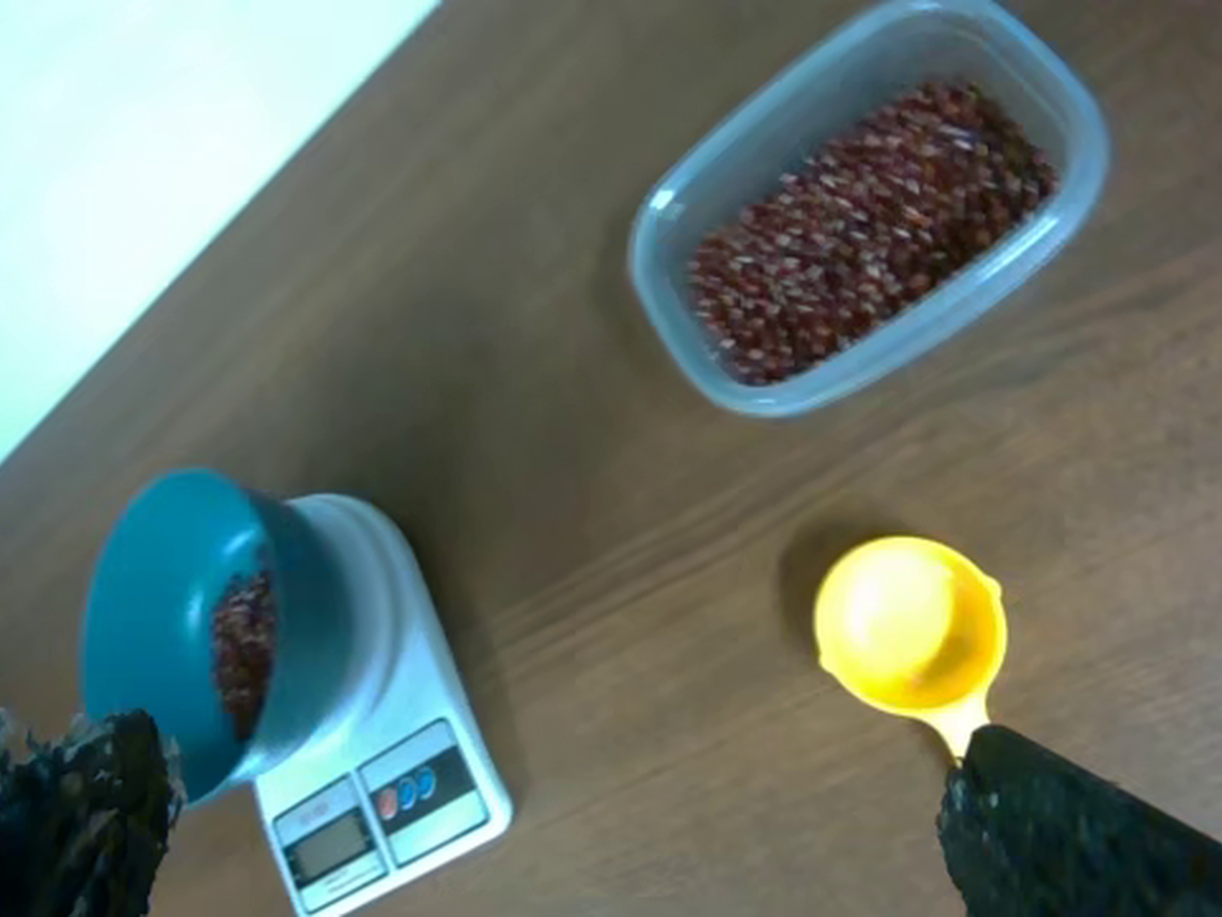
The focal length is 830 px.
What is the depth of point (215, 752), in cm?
44.6
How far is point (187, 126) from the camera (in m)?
0.557
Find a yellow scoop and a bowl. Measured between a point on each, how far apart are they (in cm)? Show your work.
Yellow scoop: at (907, 612), depth ≈ 31.8 cm
Bowl: at (922, 39), depth ≈ 30.8 cm
Difference in the image plane ≈ 21.7 cm
Depth difference = 31.8 − 30.8 = 1.0 cm
Straight-line distance = √(difference in the image plane² + depth difference²) = √(21.7² + 1.0²) = 21.7 cm
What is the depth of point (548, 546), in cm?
42.8
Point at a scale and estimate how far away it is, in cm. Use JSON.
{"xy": [385, 801], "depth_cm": 42.9}
